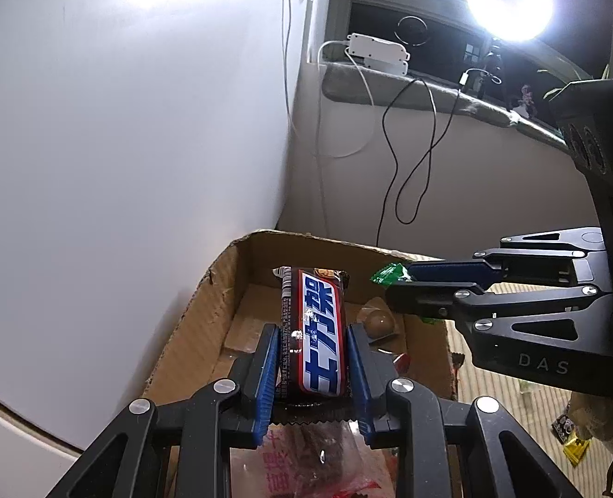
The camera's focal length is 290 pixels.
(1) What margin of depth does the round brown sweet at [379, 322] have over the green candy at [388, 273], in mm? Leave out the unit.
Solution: 71
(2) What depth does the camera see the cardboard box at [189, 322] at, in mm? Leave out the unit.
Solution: 171
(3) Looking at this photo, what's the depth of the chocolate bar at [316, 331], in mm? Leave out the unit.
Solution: 110
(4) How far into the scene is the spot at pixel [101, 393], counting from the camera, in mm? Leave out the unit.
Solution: 113
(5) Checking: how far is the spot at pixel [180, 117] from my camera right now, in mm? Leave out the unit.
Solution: 166
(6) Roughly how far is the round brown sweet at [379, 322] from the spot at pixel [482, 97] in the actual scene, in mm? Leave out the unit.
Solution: 652
